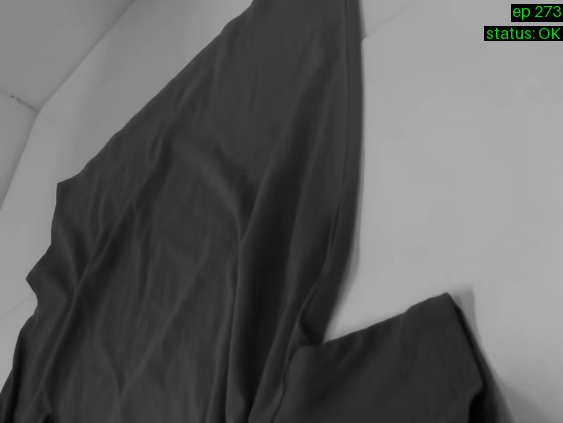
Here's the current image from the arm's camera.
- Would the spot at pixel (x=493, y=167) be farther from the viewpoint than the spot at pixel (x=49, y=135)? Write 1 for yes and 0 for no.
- 0
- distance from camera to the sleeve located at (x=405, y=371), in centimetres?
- 24.4 cm.
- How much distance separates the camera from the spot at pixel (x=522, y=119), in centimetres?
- 26.4 cm.
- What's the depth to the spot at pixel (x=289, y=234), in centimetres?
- 34.9 cm.
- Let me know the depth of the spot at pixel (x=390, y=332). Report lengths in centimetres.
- 25.6 cm.
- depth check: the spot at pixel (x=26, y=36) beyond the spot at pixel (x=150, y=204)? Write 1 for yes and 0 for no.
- 1
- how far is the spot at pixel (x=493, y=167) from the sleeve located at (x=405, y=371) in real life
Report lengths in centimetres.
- 10.7 cm.
